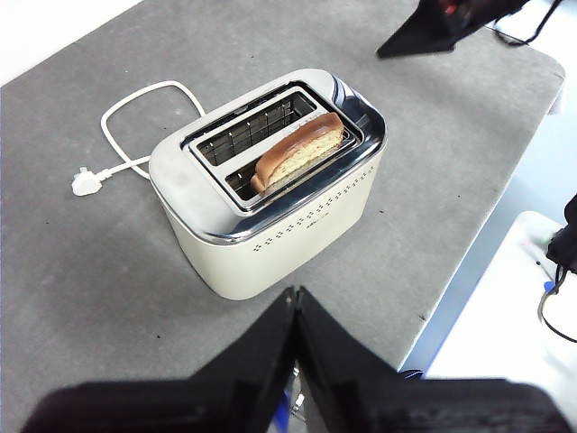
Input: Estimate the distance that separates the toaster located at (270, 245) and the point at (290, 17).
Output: About 594 millimetres.
